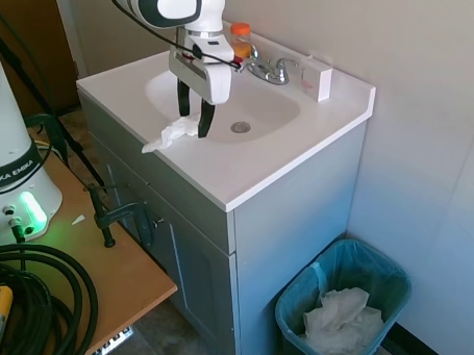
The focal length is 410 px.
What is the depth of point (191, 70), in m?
0.815
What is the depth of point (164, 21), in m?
0.687
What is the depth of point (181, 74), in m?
0.850
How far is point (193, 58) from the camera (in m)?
0.791
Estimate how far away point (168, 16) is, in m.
0.684
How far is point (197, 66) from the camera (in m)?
0.796
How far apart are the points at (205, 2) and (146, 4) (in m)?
0.111
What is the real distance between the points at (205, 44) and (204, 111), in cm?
13.8
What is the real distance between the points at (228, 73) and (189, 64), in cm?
10.7
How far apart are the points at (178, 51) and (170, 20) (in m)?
0.161
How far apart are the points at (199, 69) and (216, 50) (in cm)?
6.5
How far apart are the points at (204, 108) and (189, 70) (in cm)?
8.5
